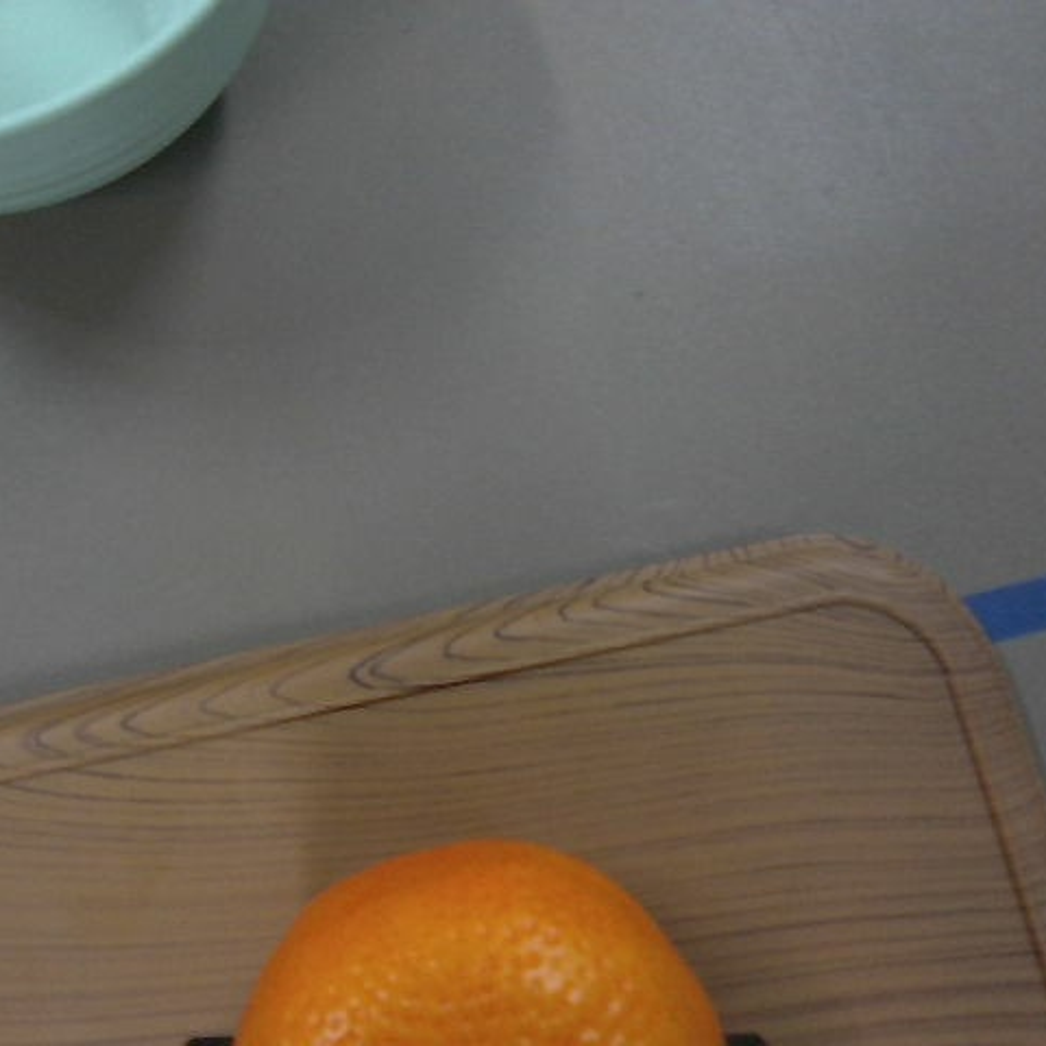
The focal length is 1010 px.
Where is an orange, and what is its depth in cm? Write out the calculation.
Pixel: (489, 942)
Opposite edges: (282, 943), (670, 943)
Size in pixels = 670 - 282 = 388 px
Physical size ~ 5.4 cm
Distance from the camera = focal length * physical size / size in pixels = 1010 * 5.4 / 388 = 14.1 cm
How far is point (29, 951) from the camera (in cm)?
16.3
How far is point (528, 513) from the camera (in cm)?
19.4
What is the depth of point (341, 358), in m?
0.203
